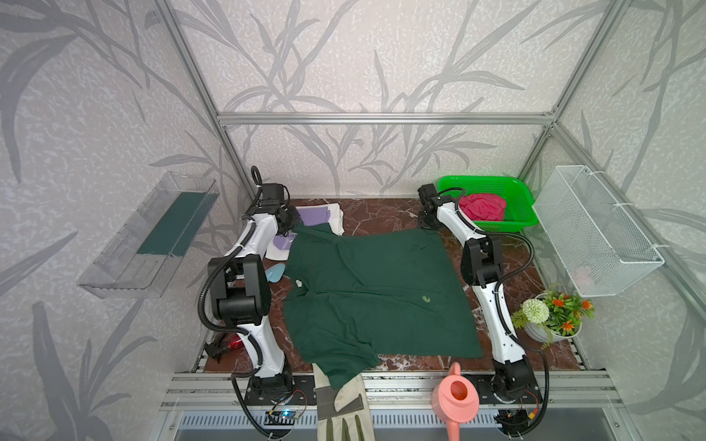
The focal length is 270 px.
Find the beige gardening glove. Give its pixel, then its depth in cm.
(344, 413), 71.1 cm
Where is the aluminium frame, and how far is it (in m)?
(566, 391), 0.766 m
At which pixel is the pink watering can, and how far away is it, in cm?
(455, 399), 63.5 cm
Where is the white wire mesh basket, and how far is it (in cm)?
(615, 258), 61.2 cm
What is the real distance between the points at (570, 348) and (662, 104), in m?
0.694
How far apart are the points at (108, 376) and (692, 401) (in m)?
1.257
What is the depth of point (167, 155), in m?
0.768
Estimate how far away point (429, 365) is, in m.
0.799
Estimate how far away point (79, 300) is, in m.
0.535
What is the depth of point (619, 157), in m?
0.751
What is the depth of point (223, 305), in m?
0.507
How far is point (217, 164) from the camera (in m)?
1.013
